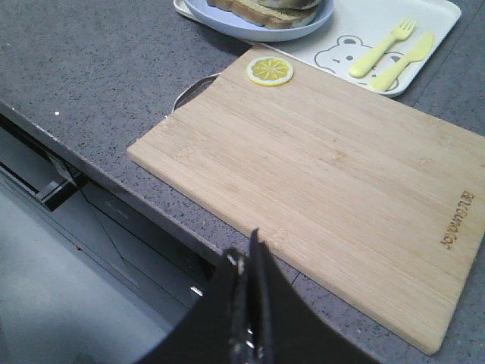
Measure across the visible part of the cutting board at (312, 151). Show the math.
Actual size ≈ 32.1 cm
Opposite edges: (210, 85), (474, 258)
Size in the image = √((474 − 210)² + (258 − 85)²) = 316 px
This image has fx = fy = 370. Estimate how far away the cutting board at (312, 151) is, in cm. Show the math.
Distance = focal length × actual size / size in the image = 370 × 32.1 / 316 = 37.6 cm
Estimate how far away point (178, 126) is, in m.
0.410
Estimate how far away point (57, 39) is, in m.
0.539
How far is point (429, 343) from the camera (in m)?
0.275
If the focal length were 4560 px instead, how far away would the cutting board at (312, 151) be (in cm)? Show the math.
Distance = focal length × actual size / size in the image = 4560 × 32.1 / 316 = 463.2 cm
